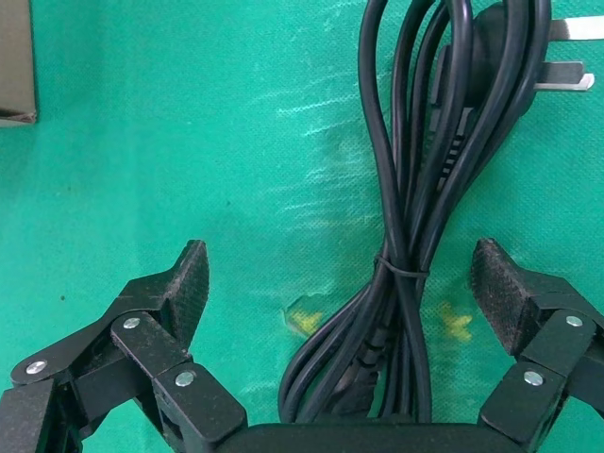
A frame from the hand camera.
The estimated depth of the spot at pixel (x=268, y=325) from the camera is 0.181m.
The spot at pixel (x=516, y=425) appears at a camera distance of 0.071m.
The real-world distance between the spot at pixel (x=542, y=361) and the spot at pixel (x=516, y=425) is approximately 0.021m.
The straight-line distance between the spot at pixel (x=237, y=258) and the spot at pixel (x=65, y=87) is 0.124m.
